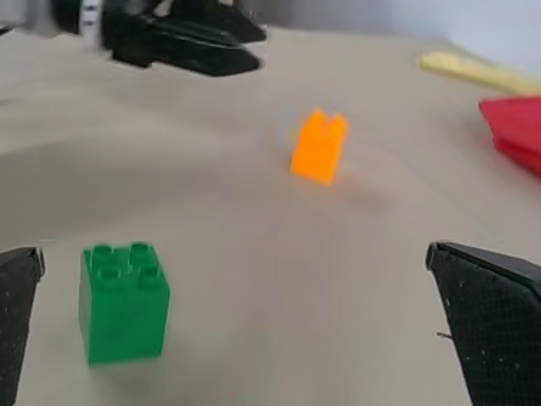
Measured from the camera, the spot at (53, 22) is 358 mm away.
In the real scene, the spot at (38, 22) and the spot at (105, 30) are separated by 48 mm, point to point.
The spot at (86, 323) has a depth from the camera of 221 mm.
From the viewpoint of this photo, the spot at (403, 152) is 495 mm away.
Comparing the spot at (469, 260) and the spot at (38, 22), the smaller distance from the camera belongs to the spot at (469, 260).
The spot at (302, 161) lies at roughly 410 mm from the camera.
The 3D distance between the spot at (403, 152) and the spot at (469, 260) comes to 412 mm.
